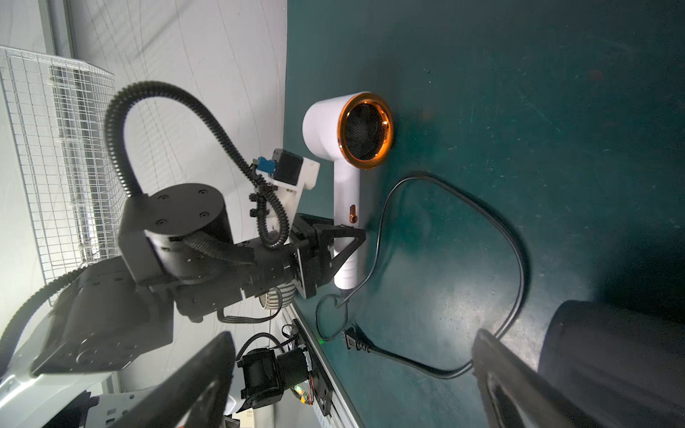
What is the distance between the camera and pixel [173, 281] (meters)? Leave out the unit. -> 0.187
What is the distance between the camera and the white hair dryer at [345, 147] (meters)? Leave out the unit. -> 0.243
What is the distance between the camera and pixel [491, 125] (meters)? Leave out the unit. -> 0.200
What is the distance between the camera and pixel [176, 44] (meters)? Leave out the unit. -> 0.520
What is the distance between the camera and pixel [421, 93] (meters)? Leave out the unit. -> 0.259
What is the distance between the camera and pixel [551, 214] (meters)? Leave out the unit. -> 0.168
